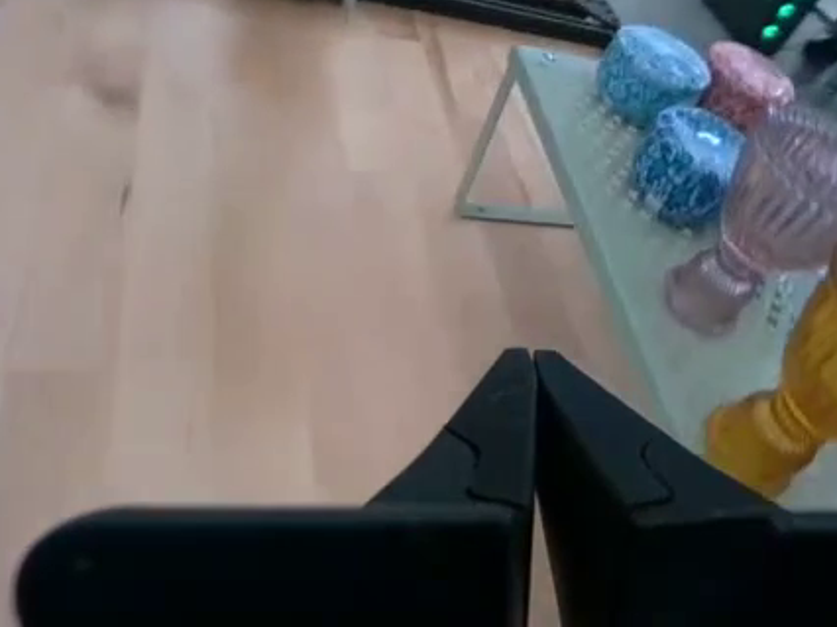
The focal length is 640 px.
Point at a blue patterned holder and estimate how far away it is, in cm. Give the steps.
Pixel: (651, 69)
Opposite edges: (606, 49), (688, 103)
Span in pixels = sqrt((688 - 606)^2 + (103 - 49)^2) = 98 px
True span ≈ 5.8 cm
Depth = focal length * true span / span in pixels = 640 * 5.8 / 98 = 37.9 cm
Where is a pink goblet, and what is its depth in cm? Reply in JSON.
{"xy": [818, 191], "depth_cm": 22.5}
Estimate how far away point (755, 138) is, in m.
0.25
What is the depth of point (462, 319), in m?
0.42
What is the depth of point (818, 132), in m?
0.26
